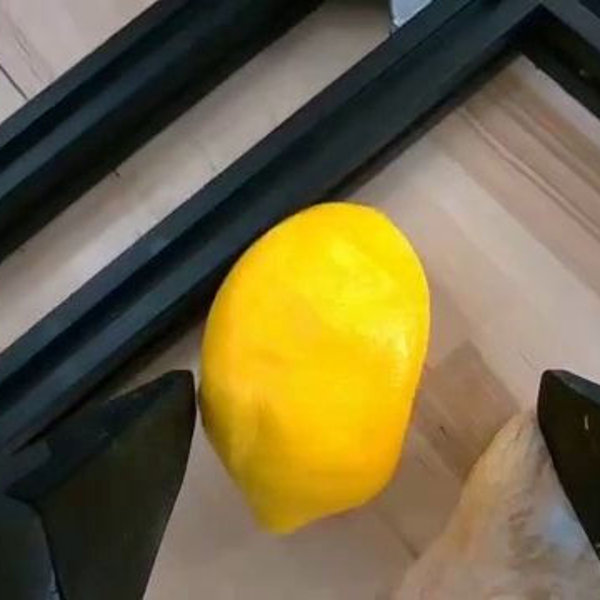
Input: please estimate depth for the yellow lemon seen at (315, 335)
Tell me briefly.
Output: It's 0.101 metres away.
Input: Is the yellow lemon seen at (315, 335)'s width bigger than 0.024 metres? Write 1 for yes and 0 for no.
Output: 1
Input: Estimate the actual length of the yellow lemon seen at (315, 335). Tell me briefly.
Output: It's about 0.068 metres long.
